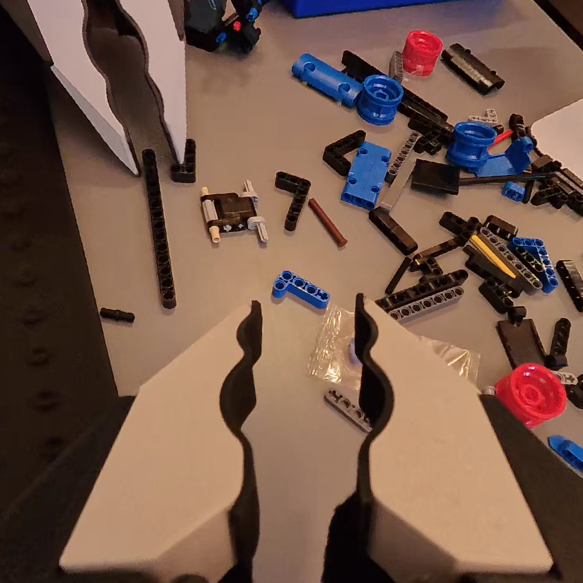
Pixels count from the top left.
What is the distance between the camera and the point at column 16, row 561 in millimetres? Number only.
59
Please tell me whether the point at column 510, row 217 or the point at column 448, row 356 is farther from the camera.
point at column 510, row 217
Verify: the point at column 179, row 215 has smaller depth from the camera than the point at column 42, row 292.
no
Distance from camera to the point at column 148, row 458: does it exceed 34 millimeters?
yes
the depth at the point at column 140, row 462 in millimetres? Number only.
75
